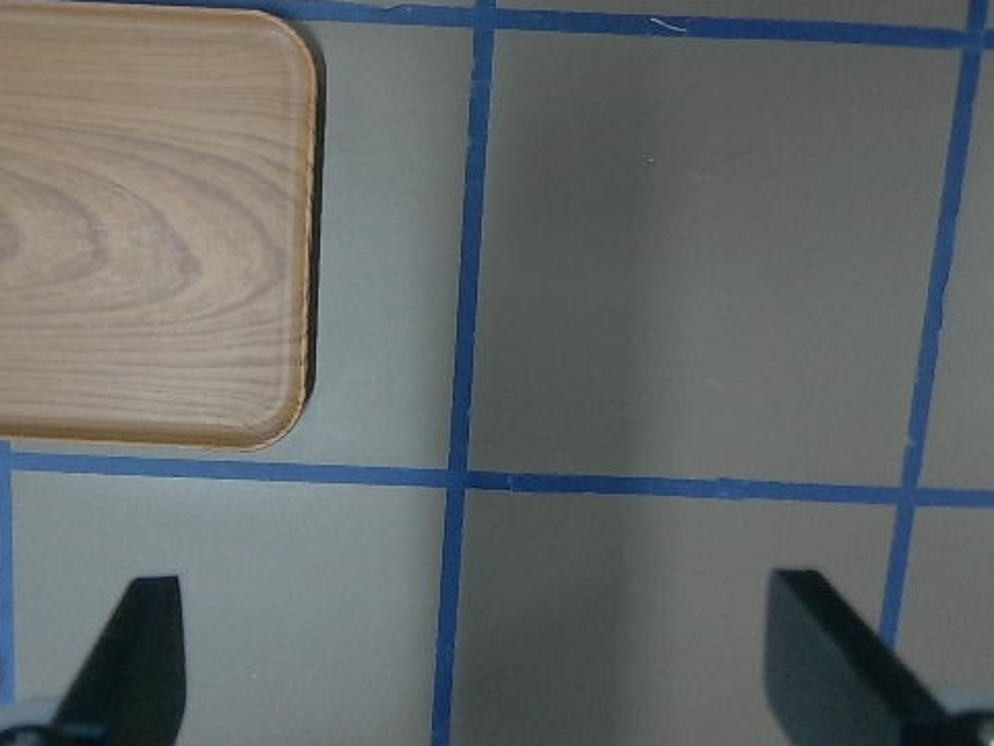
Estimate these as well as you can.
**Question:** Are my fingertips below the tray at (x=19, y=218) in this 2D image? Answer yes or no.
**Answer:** Yes.

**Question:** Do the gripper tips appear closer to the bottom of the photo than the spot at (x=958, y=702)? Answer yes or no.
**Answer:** No.

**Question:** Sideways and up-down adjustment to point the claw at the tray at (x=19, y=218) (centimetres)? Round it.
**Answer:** Left: 21 cm, then up: 4 cm.

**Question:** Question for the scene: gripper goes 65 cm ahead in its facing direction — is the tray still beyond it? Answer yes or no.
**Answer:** No.

